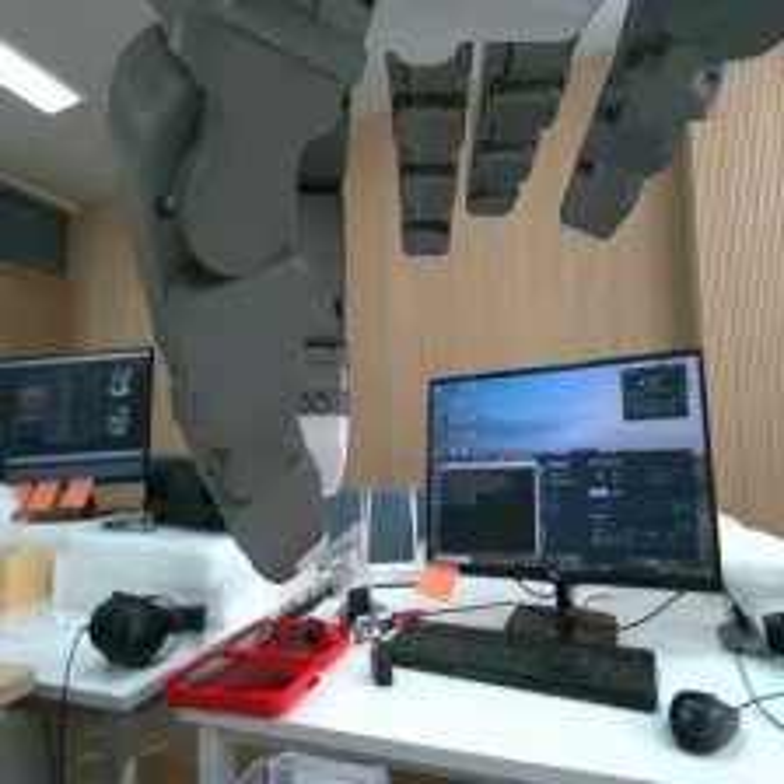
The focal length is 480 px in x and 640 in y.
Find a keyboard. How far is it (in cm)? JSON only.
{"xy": [614, 677], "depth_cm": 70.1}
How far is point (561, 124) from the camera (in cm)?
273.6
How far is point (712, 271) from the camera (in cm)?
218.7
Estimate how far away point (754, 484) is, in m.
2.083
